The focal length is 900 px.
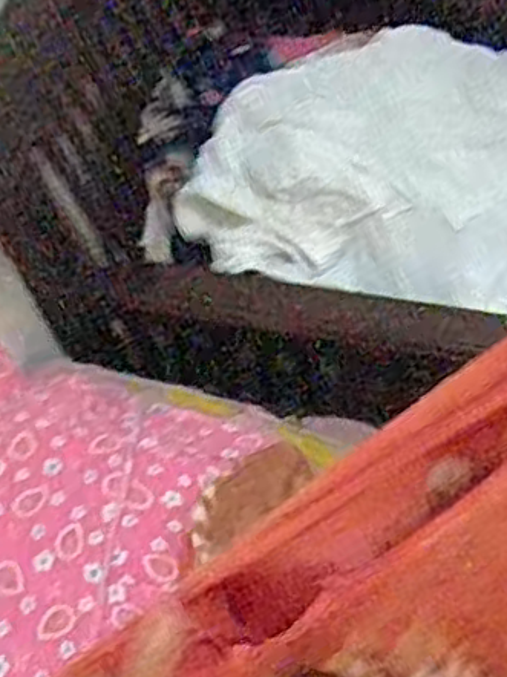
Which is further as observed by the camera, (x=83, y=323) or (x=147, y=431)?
(x=83, y=323)

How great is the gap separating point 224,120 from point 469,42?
1.316ft

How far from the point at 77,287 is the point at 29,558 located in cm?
44.7

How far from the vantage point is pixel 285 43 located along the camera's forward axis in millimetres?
1286

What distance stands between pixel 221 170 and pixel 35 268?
251 mm

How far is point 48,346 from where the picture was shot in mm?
1125

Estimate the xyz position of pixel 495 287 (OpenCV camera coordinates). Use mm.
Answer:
(305, -65, 1117)

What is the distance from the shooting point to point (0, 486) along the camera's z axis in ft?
2.639

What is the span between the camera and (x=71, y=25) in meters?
1.125

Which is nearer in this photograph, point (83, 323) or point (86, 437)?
point (86, 437)

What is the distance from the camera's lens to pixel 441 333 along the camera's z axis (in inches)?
39.88

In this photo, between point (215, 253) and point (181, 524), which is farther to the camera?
point (215, 253)

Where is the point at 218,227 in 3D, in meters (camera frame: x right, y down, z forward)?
(-0.040, -0.129, 1.080)

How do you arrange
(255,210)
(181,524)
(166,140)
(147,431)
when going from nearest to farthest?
(181,524) → (147,431) → (255,210) → (166,140)

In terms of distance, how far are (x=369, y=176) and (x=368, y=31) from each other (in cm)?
32.7

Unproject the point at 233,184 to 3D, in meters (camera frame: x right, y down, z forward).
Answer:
(-0.022, -0.177, 1.070)

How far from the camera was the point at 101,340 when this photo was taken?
1.140 m

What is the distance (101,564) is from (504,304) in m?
0.618

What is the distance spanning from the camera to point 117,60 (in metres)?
1.153

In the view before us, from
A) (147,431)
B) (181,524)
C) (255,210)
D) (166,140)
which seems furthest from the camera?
(166,140)

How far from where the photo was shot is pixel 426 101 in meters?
1.157

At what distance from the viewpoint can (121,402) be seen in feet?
3.090

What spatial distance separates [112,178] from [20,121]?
120 mm
